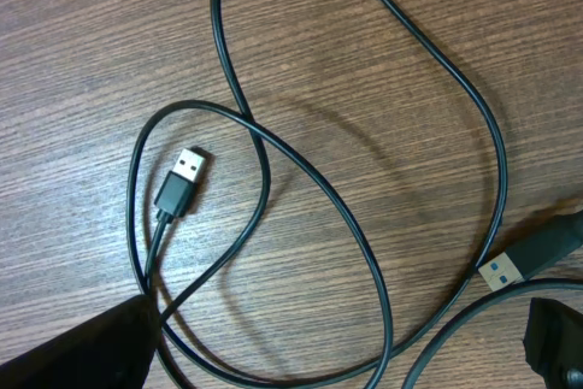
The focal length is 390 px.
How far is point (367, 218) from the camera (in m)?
0.170
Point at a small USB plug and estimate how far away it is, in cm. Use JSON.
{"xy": [176, 194], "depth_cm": 17.8}
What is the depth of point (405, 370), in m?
0.168
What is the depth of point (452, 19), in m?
0.163
